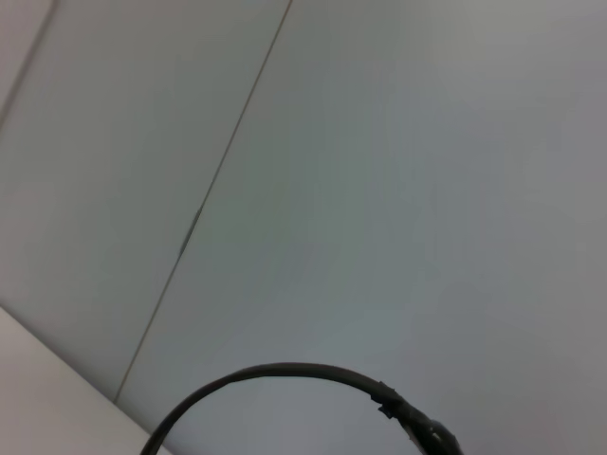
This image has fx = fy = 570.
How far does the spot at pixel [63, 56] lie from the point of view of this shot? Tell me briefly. The z-distance from the camera to the spot at pixel [63, 56] is 724 millimeters.
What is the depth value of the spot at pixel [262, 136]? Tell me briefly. Measured from the camera, the spot at pixel [262, 136] is 541 millimeters away.
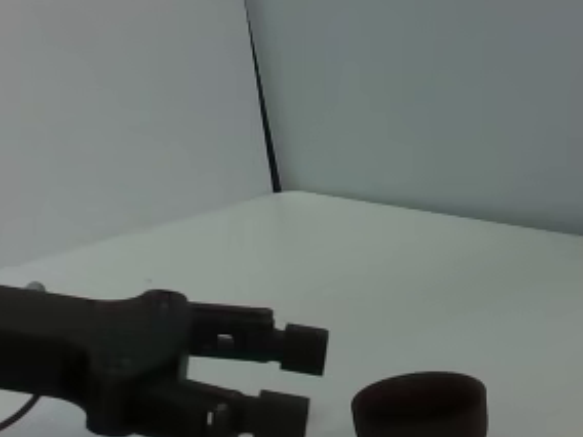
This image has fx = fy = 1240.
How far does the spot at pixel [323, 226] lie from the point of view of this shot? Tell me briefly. The z-distance from the camera to the spot at pixel [323, 226] is 917 millimeters.
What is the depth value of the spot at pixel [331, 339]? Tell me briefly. Measured from the camera, the spot at pixel [331, 339] is 660 millimeters away.
